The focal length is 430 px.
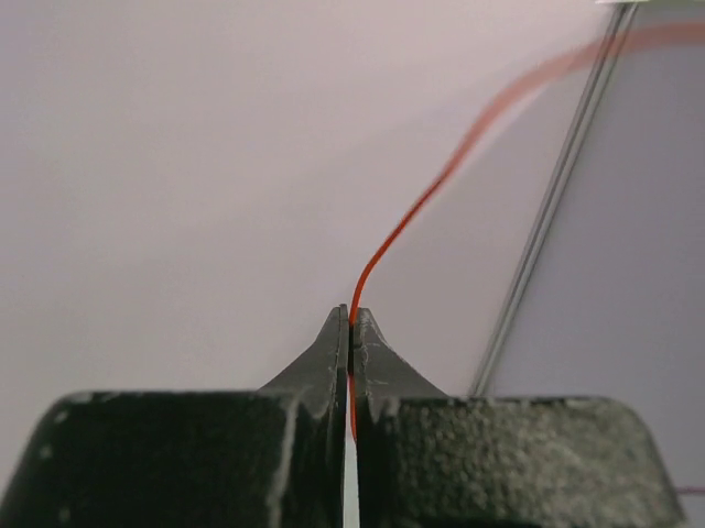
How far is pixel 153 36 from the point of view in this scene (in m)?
0.47

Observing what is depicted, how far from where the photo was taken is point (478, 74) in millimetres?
704

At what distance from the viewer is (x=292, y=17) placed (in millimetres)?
529

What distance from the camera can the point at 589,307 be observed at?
2.913 ft

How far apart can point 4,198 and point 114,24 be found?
0.747 feet

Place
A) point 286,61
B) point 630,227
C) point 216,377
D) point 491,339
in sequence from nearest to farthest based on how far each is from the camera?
point 286,61, point 216,377, point 630,227, point 491,339

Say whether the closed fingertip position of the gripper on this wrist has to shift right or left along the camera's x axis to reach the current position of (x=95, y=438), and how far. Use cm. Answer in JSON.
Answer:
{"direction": "left", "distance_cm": 1.8}

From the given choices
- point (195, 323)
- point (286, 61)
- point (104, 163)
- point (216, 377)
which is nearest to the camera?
point (104, 163)

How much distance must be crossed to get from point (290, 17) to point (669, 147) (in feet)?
2.22

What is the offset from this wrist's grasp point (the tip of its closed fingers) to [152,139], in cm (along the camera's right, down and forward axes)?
(-24.5, -17.3, 36.9)

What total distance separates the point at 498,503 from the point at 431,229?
79.9 cm

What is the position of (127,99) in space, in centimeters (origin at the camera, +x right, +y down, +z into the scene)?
(-26.1, -19.2, 48.6)

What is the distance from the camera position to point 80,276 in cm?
55.1

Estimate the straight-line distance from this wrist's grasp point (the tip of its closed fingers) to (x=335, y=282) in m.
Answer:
0.61

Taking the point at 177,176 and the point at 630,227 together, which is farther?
the point at 630,227

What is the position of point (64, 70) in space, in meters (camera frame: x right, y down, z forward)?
(-0.307, -0.207, 0.449)

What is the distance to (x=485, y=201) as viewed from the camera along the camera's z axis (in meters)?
0.85

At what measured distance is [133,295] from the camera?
0.59 meters

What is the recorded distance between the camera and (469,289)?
3.131 feet

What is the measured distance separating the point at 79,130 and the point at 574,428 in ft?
1.90

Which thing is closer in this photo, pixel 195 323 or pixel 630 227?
pixel 195 323

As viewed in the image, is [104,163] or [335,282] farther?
[335,282]

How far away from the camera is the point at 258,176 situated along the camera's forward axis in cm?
60.3

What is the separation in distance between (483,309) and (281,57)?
712 millimetres

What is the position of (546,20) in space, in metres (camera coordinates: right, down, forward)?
(0.323, -0.420, 0.722)

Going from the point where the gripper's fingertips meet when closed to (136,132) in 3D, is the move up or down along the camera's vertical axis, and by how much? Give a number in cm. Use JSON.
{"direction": "up", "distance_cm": 17.8}

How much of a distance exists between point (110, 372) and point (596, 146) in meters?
0.96
